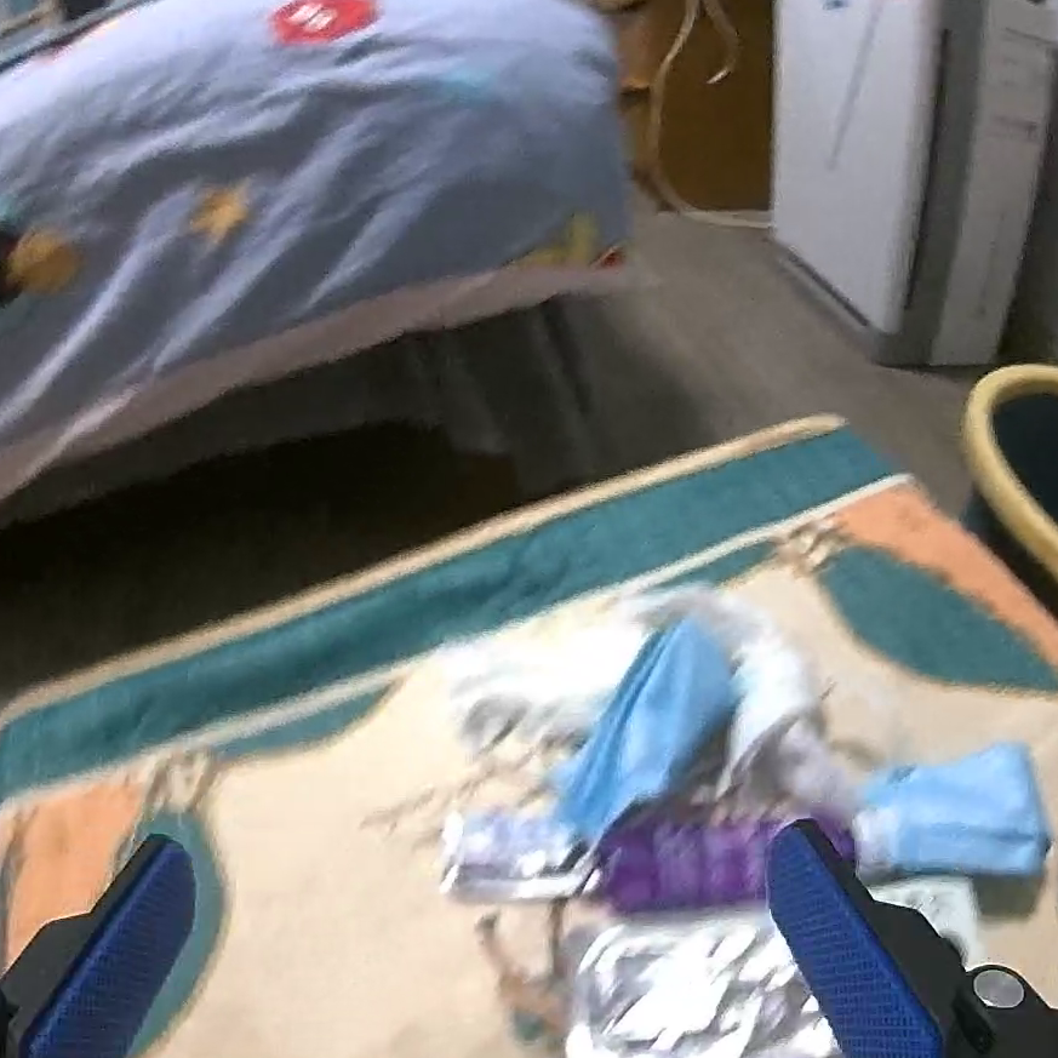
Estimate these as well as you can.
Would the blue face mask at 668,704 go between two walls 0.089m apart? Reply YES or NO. YES.
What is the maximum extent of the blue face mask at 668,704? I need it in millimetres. That's around 86mm.
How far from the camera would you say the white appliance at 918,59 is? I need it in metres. The white appliance at 918,59 sits about 0.551m away.
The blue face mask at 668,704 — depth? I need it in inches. That's 10.2in.
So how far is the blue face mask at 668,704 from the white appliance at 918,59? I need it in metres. Close to 0.856m.
